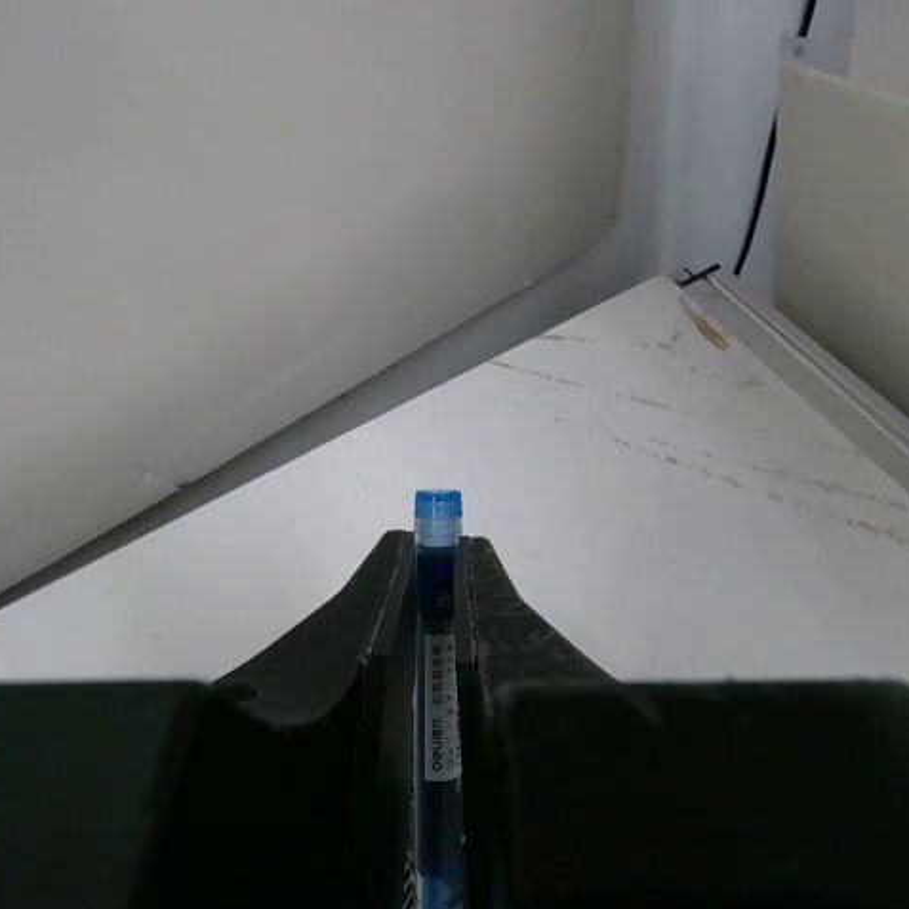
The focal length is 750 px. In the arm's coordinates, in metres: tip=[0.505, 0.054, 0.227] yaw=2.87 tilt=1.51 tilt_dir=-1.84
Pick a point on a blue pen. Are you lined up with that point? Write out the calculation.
Blue pen: pixel (439, 505)
Going straight down, the gripper lands at: (494, 788)
Error right in the image ~ 0.000 m
Error up in the image ~ 0.009 m
Image right, in the arm's axes = (cos(yaw), sin(yaw)) = (cos(2.87), sin(2.87)) = (-0.963, 0.268)
Image up, in the arm's axes = (-sin(yaw), cos(yaw)) = (-0.268, -0.963)
Move = error right * image right + error up * image up = 0.000 * (-0.963, 0.268) + 0.009 * (-0.268, -0.963) = (-0.002, -0.009) m
Target = tip + move = (0.505, 0.054) + (-0.002, -0.009) = (0.503, 0.045) m
Length of the move = sqrt((-0.002)**2 + (-0.009)**2) = 0.009 m
Lined up (within 0.02 m)? 0.009 < 0.02, so yes
